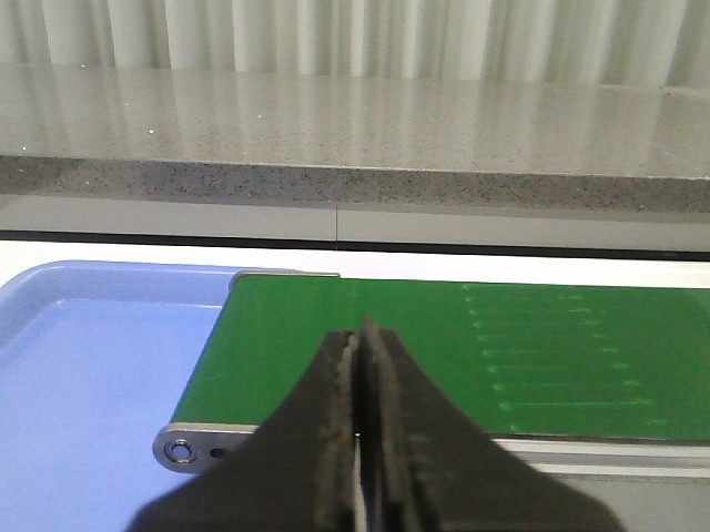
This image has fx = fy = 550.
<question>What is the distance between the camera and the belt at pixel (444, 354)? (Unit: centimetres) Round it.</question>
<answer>32</answer>
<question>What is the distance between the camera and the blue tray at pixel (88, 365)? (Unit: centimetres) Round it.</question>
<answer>40</answer>
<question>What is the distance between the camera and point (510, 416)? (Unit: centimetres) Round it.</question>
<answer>28</answer>
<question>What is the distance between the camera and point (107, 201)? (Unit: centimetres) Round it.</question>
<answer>57</answer>
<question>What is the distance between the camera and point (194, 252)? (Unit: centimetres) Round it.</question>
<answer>57</answer>
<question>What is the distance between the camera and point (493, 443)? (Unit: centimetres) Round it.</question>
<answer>7</answer>
